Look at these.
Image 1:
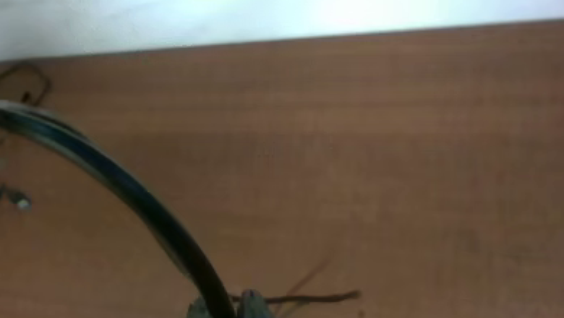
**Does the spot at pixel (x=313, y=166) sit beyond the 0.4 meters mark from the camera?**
yes

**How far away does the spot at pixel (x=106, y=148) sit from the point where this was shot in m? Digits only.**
0.64

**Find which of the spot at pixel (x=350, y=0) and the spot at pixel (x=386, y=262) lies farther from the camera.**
spot at pixel (x=350, y=0)

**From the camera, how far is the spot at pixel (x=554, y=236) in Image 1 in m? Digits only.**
0.44

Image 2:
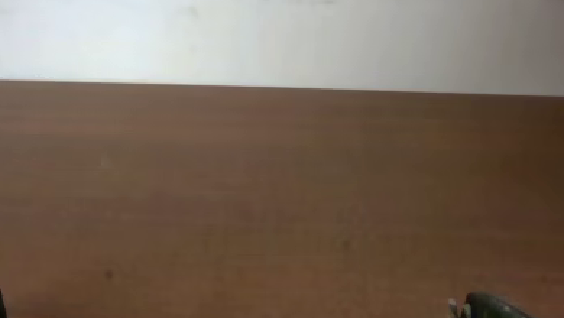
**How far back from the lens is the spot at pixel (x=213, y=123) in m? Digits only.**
0.53

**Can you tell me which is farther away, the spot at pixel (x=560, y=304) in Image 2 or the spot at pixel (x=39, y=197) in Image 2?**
spot at pixel (x=39, y=197) in Image 2

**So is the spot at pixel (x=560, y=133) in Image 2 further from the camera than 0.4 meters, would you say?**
yes

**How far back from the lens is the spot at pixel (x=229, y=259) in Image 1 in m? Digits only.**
0.51

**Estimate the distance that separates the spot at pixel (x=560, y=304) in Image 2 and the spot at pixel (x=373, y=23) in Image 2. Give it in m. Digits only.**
0.37

